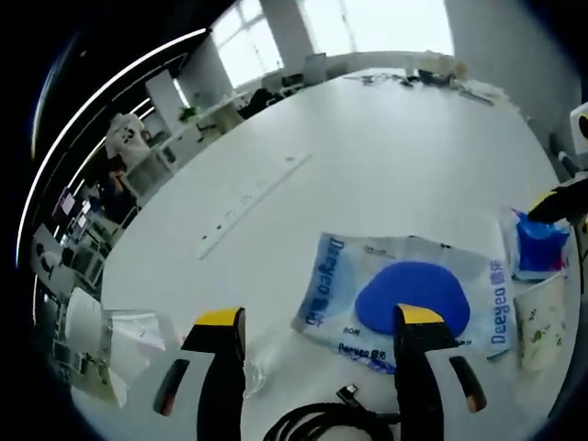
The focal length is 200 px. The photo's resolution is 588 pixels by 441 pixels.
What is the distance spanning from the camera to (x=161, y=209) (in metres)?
0.476

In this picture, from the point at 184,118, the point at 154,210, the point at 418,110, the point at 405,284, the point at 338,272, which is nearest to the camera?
the point at 405,284

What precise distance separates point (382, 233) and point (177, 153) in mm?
2942

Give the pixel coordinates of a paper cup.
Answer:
[542, 322]

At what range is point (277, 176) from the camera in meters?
0.363

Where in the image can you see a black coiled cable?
[322,424]

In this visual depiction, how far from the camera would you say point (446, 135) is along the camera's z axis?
0.323 m

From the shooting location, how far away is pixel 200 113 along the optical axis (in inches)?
98.03

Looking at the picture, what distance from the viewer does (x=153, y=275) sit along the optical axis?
0.291 metres

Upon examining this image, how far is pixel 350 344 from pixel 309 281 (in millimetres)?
84

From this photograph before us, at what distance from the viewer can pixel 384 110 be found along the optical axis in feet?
1.535

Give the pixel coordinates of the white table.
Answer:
(386,156)

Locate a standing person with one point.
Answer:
(125, 147)

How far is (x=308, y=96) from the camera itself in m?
0.810

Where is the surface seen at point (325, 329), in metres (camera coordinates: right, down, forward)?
(0.011, 0.095, 0.163)

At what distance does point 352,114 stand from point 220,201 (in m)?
0.426

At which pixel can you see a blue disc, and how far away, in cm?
(404, 299), 15.3 cm

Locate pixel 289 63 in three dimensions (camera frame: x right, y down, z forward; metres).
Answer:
(-0.361, -2.423, 2.132)

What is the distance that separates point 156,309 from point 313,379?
0.291 m

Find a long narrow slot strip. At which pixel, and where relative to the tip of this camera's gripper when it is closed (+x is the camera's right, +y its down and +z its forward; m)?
[253,193], offset (-0.112, -0.113, 0.226)

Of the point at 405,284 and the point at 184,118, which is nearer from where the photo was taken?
the point at 405,284

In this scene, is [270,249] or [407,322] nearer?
[407,322]

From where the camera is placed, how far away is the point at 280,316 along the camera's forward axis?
0.621 ft
